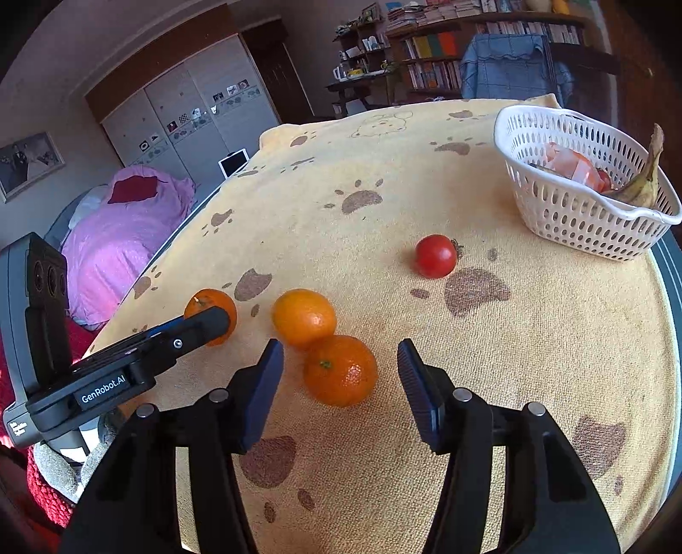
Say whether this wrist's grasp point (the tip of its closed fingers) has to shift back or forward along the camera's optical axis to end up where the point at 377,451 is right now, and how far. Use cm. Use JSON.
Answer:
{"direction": "back", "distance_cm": 1.8}

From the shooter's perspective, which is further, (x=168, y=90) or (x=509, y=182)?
(x=168, y=90)

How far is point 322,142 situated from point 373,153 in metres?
0.16

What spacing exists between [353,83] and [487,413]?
262.9cm

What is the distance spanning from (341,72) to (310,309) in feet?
9.13

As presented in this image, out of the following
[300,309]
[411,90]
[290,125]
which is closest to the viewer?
[300,309]

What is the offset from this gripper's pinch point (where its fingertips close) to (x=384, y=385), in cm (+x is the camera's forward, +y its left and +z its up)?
(0.8, -2.5, -2.3)

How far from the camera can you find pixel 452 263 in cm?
15.9

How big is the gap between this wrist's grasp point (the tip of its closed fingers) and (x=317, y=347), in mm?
13

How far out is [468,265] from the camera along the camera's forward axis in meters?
0.17

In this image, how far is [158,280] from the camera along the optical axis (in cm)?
32.1

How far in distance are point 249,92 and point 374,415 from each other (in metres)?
3.97

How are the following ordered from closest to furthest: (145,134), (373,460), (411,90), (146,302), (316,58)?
1. (373,460)
2. (146,302)
3. (411,90)
4. (145,134)
5. (316,58)

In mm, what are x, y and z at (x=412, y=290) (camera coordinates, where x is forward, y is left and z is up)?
(174, -50, -7)

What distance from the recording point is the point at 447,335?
14.4 cm

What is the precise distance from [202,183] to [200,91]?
5.409 ft

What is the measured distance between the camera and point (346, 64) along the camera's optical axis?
2.03 m

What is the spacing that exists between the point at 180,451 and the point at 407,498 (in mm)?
157

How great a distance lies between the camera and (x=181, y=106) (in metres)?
2.53

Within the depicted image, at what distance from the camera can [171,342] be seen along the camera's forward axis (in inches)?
4.59

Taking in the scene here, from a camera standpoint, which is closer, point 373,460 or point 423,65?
point 373,460

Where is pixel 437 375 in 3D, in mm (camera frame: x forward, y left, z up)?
(86, -36, -35)

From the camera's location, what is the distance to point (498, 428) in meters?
0.06

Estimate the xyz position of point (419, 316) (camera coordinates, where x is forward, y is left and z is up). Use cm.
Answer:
(15.9, -5.1, -2.3)

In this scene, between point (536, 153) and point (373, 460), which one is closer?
point (373, 460)

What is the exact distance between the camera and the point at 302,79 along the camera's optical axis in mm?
4100

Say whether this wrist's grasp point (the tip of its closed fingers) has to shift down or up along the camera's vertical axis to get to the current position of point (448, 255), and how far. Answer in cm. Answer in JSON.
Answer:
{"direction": "up", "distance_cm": 5.2}
